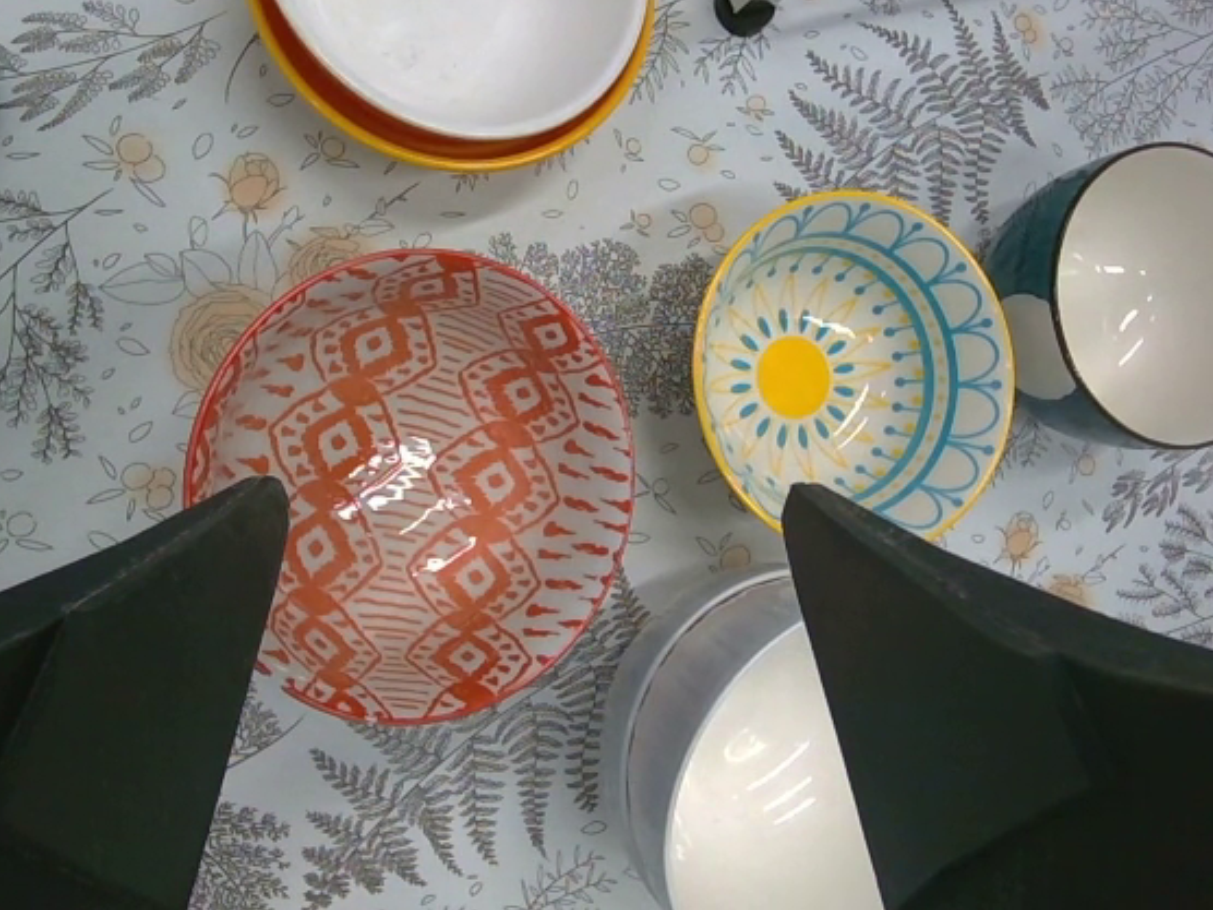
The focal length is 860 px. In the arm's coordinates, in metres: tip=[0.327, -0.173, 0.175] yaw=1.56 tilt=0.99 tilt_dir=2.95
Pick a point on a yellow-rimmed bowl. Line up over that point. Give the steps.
Yellow-rimmed bowl: pixel (332, 99)
Spot straight below the gripper: (433, 488)
Error right in the image ≈ -0.034 m
Error up in the image ≈ 0.111 m
Image right, in the arm's axes = (cos(yaw), sin(yaw)) = (cos(1.56), sin(1.56)) = (0.011, 1.000)
Image up, in the arm's axes = (-sin(yaw), cos(yaw)) = (-1.000, 0.011)
Move = error right × image right + error up × image up = -0.034 × (0.011, 1.000) + 0.111 × (-1.000, 0.011) = (-0.111, -0.033) m
Goal = tip + move = (0.327, -0.173) + (-0.111, -0.033) = (0.216, -0.206) m
Distance to move = √((-0.111)² + (-0.033)²) = 0.116 m
Already lined up (within 0.02 m)? 0.116 ≥ 0.02, so no
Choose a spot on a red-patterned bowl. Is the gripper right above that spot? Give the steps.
Red-patterned bowl: pixel (435, 409)
Spot straight below the gripper: (433, 488)
Error right in the image ≈ 0.000 m
Error up in the image ≈ 0.024 m
Image right, in the arm's axes = (cos(yaw), sin(yaw)) = (cos(1.56), sin(1.56)) = (0.011, 1.000)
Image up, in the arm's axes = (-sin(yaw), cos(yaw)) = (-1.000, 0.011)
Move = error right × image right + error up × image up = 0.000 × (0.011, 1.000) + 0.024 × (-1.000, 0.011) = (-0.024, 0.000) m
Goal = tip + move = (0.327, -0.173) + (-0.024, 0.000) = (0.303, -0.173) m
Distance to move = √((-0.024)² + 0.000²) = 0.024 m
Lined up (within 0.02 m)? 0.024 ≥ 0.02, so no
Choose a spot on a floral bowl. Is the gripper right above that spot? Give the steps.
Floral bowl: pixel (851, 339)
Spot straight below the gripper: (433, 488)
Error right in the image ≈ 0.163 m
Error up in the image ≈ 0.057 m
Image right, in the arm's axes = (cos(yaw), sin(yaw)) = (cos(1.56), sin(1.56)) = (0.011, 1.000)
Image up, in the arm's axes = (-sin(yaw), cos(yaw)) = (-1.000, 0.011)
Move = error right × image right + error up × image up = 0.163 × (0.011, 1.000) + 0.057 × (-1.000, 0.011) = (-0.055, 0.164) m
Goal = tip + move = (0.327, -0.173) + (-0.055, 0.164) = (0.272, -0.009) m
Distance to move = √((-0.055)² + 0.164²) = 0.173 m
Lined up (within 0.02 m)? 0.173 ≥ 0.02, so no
